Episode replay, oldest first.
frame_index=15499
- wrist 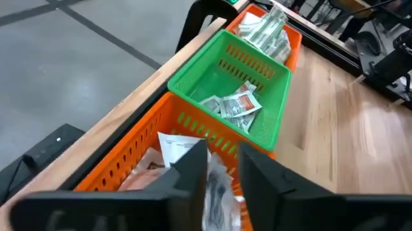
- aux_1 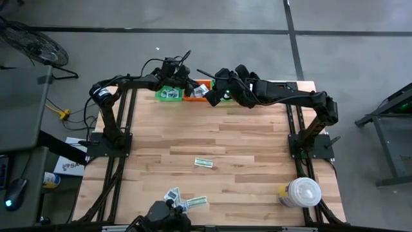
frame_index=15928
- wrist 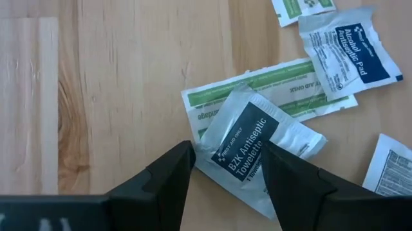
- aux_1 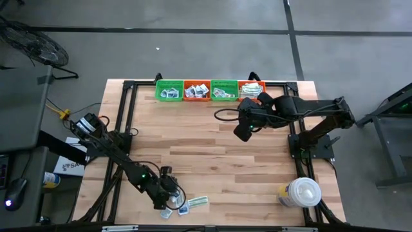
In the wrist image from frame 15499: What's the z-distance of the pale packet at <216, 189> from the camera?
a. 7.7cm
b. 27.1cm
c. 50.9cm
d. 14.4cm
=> d. 14.4cm
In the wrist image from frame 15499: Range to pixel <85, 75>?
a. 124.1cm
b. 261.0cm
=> a. 124.1cm
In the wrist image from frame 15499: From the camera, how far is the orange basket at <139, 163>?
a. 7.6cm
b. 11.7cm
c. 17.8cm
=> c. 17.8cm
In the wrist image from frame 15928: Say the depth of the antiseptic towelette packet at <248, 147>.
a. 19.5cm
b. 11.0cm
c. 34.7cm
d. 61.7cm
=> b. 11.0cm
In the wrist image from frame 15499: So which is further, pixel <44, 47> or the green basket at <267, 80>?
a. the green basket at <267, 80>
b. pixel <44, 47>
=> b. pixel <44, 47>
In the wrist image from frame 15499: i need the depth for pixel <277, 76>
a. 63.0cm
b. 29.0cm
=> b. 29.0cm
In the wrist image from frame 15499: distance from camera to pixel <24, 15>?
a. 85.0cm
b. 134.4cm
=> b. 134.4cm
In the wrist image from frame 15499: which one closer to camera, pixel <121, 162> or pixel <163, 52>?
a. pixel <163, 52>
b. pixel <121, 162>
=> b. pixel <121, 162>
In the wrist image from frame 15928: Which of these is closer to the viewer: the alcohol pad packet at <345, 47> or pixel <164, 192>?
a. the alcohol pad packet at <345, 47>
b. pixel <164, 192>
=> b. pixel <164, 192>
